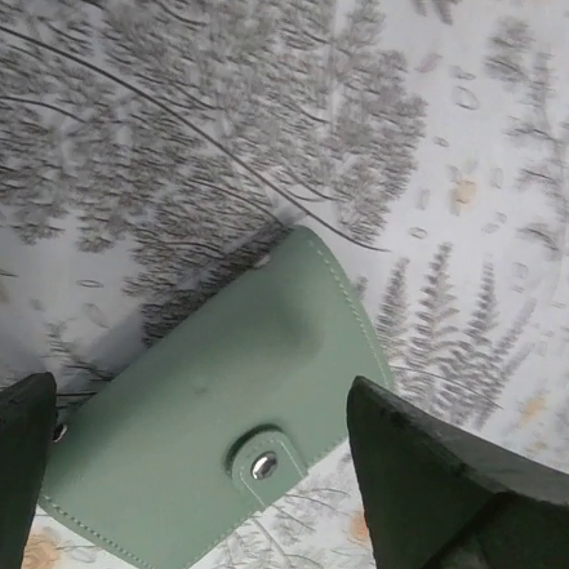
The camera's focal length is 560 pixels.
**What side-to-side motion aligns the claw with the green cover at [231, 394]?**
0.009 m right.

